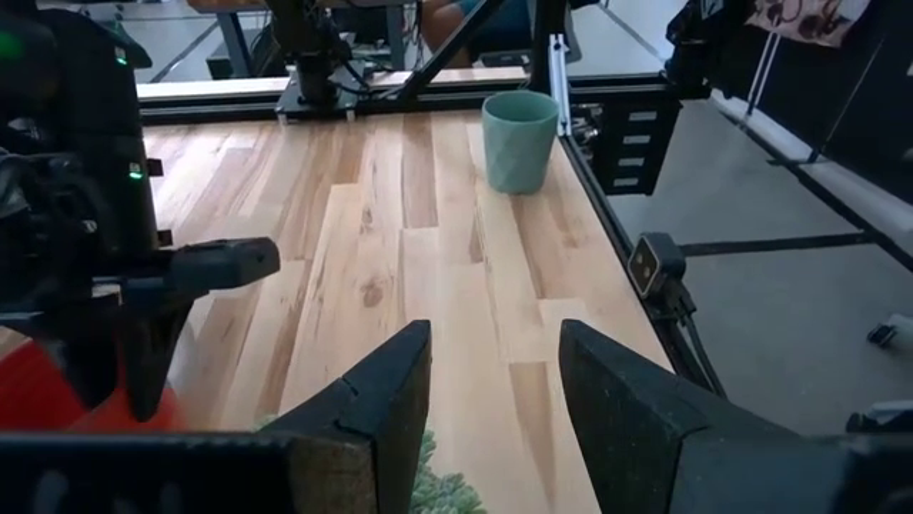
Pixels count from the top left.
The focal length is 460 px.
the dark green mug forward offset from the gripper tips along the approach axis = 0.44 meters
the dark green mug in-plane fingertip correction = Right by 0.05 meters and up by 0.01 meters
